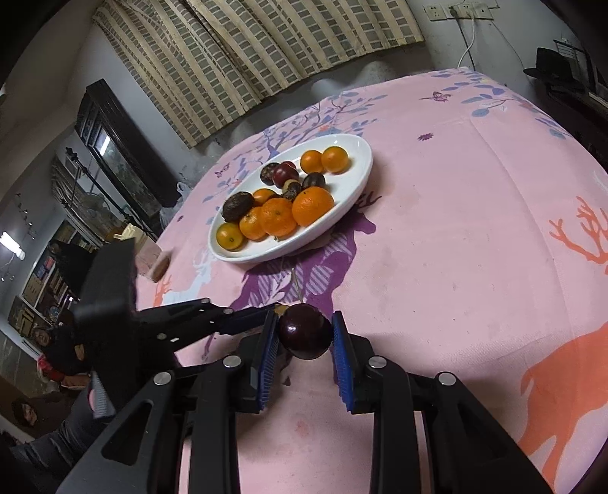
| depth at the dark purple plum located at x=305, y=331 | 109 millimetres. |
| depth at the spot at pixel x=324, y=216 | 207 millimetres. |
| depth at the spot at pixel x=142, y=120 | 1149 millimetres. |
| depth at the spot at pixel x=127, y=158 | 1195 millimetres. |
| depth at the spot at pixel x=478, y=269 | 135 millimetres. |
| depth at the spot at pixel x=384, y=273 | 182 millimetres. |
